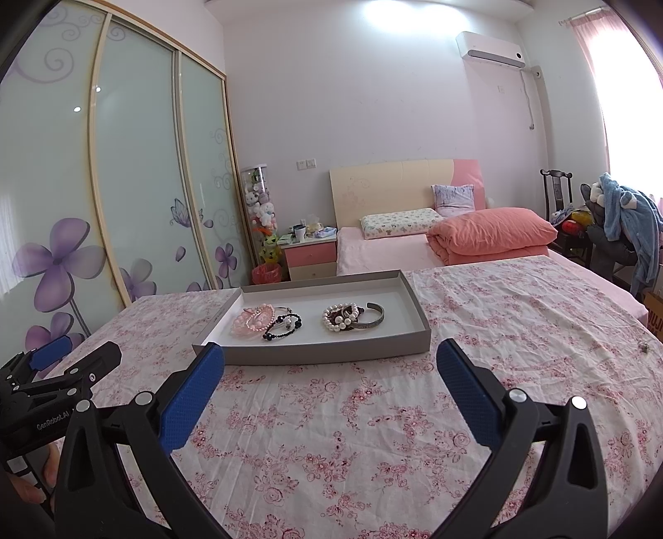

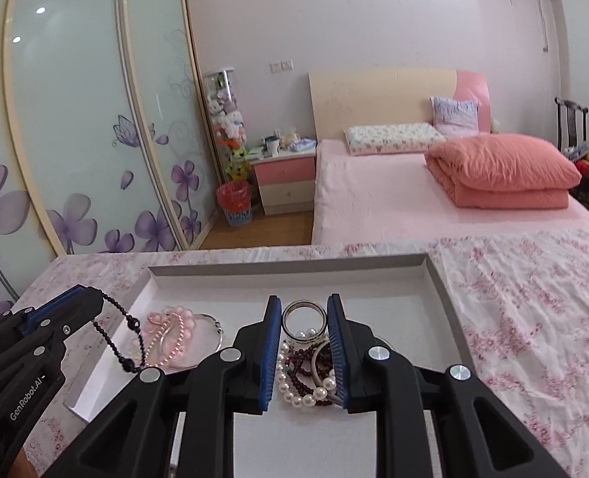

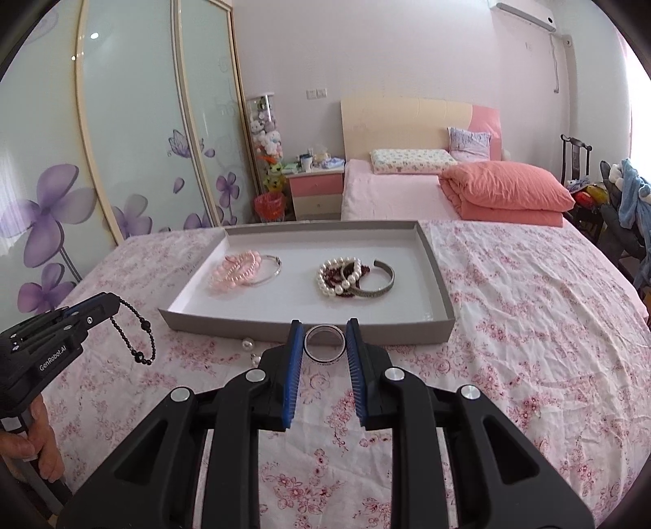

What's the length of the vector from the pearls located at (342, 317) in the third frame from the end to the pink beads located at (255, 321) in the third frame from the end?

I get 14.3 centimetres.

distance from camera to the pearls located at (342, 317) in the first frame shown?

The camera is 37.3 centimetres from the pearls located at (342, 317) in the first frame shown.

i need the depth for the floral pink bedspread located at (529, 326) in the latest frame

That's 20.5 centimetres.

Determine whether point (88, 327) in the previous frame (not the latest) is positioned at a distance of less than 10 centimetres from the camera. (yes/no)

No.

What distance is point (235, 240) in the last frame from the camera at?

41.1 centimetres or so.

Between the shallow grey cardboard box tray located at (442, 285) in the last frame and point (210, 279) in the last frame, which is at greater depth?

Point (210, 279) in the last frame, it's more distant.

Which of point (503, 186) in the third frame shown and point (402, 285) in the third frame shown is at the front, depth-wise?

Pretty sure it's point (402, 285) in the third frame shown.

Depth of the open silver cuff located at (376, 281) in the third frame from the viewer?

Roughly 30.2 centimetres from the viewpoint.

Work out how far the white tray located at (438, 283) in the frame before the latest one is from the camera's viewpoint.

Maybe 21.2 centimetres.

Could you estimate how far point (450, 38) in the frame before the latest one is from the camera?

I'd say 138.1 centimetres.

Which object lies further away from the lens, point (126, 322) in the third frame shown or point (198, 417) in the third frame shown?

point (126, 322) in the third frame shown

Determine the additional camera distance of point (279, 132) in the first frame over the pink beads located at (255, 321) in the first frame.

Roughly 168.6 centimetres.

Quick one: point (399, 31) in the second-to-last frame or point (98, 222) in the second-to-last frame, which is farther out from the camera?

Point (399, 31) in the second-to-last frame, by depth.

